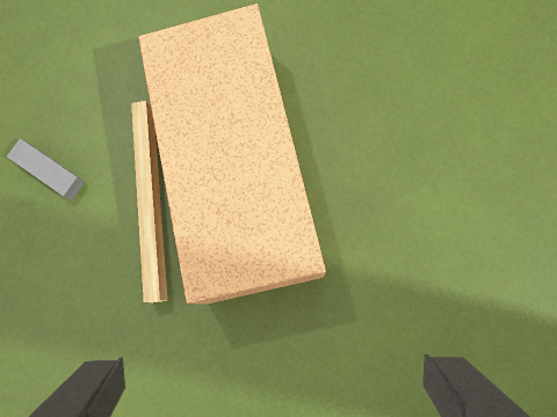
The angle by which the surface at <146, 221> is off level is 0°.
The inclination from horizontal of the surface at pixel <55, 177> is 0°.
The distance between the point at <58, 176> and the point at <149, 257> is 3.9 inches.
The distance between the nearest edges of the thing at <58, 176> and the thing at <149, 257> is 1.9 inches.
